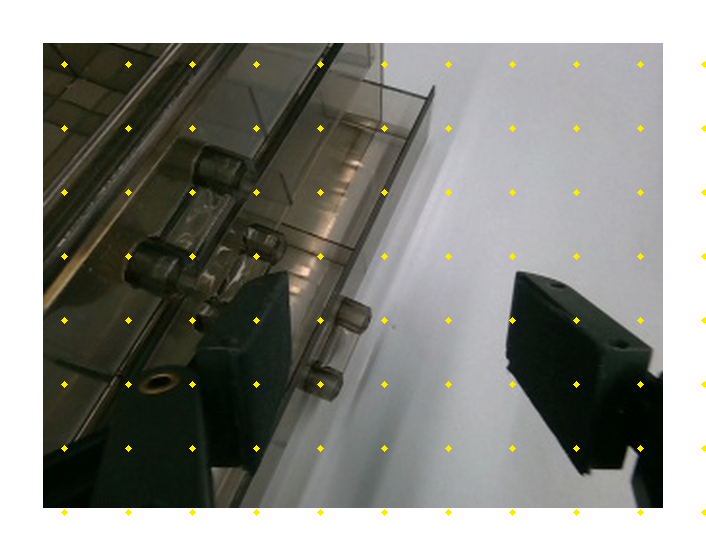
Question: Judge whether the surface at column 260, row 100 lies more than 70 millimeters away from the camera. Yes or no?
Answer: Yes.

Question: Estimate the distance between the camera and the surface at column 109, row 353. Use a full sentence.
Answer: The range from the camera to the surface at column 109, row 353 is 87 millimeters.

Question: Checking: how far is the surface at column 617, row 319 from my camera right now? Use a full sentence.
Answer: The surface at column 617, row 319 is at a depth of 165 millimeters.

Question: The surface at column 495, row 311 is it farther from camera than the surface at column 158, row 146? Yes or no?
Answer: Yes.

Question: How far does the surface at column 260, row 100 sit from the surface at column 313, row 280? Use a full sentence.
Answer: A string stretched from the surface at column 313, row 280 to the surface at column 260, row 100 would measure 85 millimeters.

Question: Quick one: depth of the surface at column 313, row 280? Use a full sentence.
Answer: The camera sees the surface at column 313, row 280 at a depth of 179 millimeters.

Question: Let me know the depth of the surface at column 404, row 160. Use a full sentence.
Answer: The depth of the surface at column 404, row 160 is 191 millimeters.

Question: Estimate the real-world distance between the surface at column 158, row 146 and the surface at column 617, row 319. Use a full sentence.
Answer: Going straight from the surface at column 158, row 146 to the surface at column 617, row 319 covers 172 millimeters.

